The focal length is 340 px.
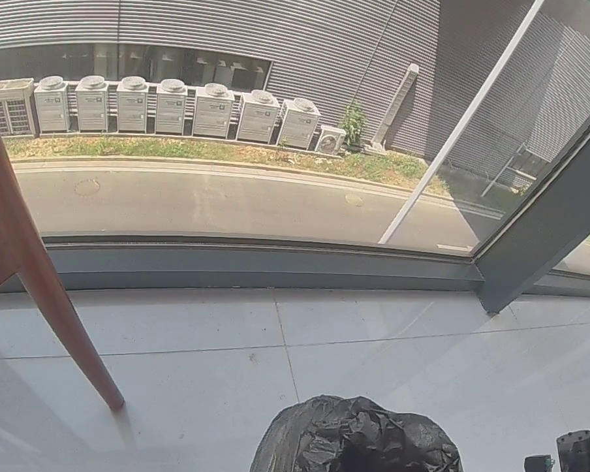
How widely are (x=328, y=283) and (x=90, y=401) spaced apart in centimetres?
53.9

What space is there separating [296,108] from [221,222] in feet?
0.91

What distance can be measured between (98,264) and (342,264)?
1.697 ft

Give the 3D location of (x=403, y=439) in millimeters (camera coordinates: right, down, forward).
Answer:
(123, 216, 317)

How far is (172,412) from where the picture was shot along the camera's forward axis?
47.1 centimetres

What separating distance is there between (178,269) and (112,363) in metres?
0.21

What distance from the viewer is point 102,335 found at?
0.53 meters

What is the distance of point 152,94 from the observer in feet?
1.60

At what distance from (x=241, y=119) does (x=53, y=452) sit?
600mm

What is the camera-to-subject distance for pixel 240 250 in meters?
0.71

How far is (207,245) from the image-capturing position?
0.69 m

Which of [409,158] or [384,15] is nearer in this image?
[384,15]

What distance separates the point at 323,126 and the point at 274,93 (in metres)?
0.11

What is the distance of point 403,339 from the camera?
0.74m

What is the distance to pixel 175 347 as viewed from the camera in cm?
55.7

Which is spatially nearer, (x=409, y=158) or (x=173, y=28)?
(x=173, y=28)

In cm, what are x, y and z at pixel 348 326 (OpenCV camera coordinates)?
(11.7, 19.3, 71.2)

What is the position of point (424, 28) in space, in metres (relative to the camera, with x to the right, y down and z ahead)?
(0.196, -0.328, 0.489)

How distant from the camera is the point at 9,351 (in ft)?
1.47

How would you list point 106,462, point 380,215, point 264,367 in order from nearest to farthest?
1. point 106,462
2. point 264,367
3. point 380,215

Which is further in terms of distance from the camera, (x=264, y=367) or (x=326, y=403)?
(x=264, y=367)

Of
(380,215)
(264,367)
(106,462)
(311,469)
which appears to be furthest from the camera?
(380,215)

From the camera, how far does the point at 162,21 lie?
0.41m
